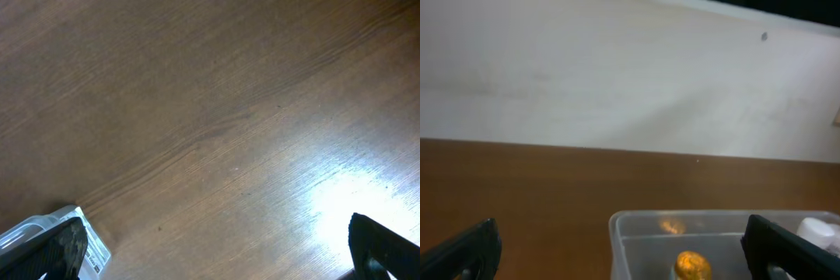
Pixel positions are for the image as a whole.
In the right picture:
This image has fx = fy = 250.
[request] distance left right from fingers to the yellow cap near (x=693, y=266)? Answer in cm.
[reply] Estimate: 7.6 cm to the right.
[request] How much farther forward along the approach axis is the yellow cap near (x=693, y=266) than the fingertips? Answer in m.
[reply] 0.115 m ahead.
